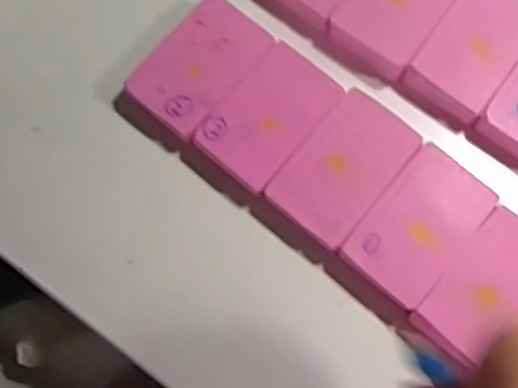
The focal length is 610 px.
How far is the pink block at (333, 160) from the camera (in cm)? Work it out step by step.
Opposite edges: (389, 111), (296, 223)
Actual size ≈ 7.1 cm
Apparent size = √((389 − 296)² + (223 − 111)²) = 146 px
Distance = focal length × actual size ÷ apparent size = 610 × 7.1 ÷ 146 = 29.7 cm
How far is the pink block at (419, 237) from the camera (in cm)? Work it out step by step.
Opposite edges: (465, 169), (373, 284)
Actual size ≈ 7.0 cm
Apparent size = √((465 − 373)² + (284 − 169)²) = 147 px
Distance = focal length × actual size ÷ apparent size = 610 × 7.0 ÷ 147 = 29.0 cm
